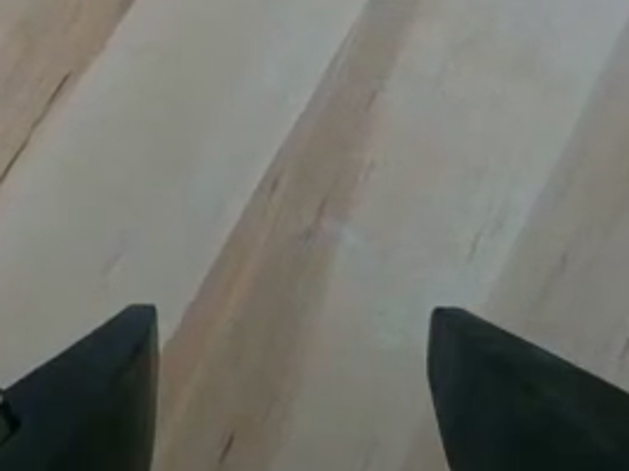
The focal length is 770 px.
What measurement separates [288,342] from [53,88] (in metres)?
0.07

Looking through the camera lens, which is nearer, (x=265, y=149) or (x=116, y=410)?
(x=116, y=410)

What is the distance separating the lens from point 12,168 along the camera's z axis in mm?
147

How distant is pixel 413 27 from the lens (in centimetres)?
15.3

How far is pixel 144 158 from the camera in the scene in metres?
0.15

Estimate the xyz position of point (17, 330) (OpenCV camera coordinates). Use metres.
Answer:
(-0.057, 0.018, 0.140)

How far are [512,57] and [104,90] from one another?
0.08 m

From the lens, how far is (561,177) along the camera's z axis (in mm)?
145

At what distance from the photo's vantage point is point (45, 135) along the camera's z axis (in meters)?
0.15

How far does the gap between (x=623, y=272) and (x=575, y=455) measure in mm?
76

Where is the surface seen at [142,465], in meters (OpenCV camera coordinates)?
(-0.021, 0.028, 0.094)

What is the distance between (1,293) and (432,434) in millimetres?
84

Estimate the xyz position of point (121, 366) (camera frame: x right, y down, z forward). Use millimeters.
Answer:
(-22, 15, 84)

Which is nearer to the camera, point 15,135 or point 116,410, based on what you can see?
point 116,410

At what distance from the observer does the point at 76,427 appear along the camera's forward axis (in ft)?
0.22

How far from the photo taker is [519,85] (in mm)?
149

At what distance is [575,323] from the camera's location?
140 mm

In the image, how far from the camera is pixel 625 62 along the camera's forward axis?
150mm

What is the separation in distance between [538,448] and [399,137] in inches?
3.09

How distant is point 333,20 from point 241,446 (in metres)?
0.08

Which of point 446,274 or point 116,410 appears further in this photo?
point 446,274
